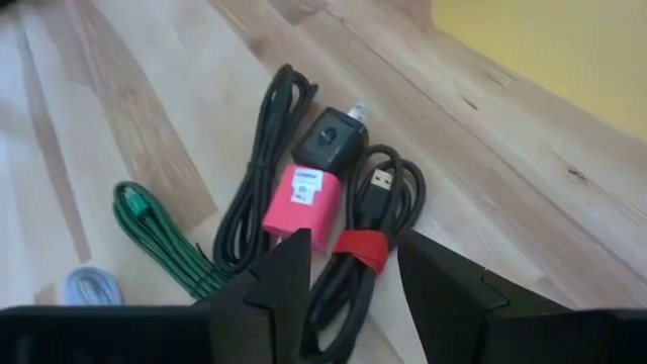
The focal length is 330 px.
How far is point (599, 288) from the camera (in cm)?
16.5
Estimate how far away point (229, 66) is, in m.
0.28
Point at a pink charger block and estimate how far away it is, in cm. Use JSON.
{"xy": [301, 206], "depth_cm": 17.5}
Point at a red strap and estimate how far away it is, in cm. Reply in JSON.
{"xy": [366, 243], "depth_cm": 16.8}
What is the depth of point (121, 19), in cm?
33.7
